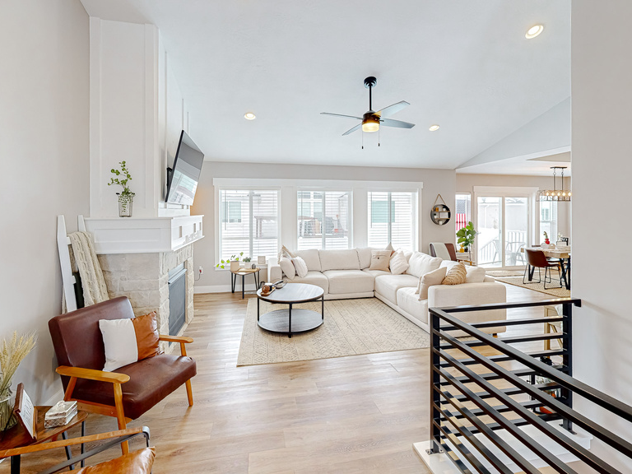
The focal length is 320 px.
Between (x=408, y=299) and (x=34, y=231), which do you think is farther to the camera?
(x=408, y=299)

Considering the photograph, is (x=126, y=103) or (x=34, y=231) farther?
(x=126, y=103)

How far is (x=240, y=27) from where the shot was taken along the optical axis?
9.64ft

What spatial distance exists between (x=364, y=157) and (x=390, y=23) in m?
3.19

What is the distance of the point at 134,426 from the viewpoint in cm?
225

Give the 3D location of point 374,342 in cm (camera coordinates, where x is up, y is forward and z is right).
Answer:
(-116, 355, 65)

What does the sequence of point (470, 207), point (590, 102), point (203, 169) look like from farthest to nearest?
point (470, 207) → point (203, 169) → point (590, 102)

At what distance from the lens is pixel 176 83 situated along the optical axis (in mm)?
3668

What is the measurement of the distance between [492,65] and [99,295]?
15.2ft

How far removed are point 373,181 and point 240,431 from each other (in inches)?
213

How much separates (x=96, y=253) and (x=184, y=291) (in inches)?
59.9

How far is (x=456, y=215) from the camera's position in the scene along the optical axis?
7.95m

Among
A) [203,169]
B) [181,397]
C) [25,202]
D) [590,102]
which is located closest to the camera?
[590,102]

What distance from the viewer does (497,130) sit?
531cm

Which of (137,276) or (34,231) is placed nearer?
(34,231)

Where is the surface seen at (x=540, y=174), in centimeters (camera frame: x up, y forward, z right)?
(157, 805, 562)

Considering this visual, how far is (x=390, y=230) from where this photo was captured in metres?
6.89

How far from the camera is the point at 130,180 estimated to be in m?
2.91

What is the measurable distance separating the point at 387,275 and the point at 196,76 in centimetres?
405

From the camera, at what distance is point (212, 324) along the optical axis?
4223mm

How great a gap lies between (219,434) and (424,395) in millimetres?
1524

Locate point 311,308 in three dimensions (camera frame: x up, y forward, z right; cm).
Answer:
(-109, 494, -6)

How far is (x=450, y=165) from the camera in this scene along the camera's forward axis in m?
6.77
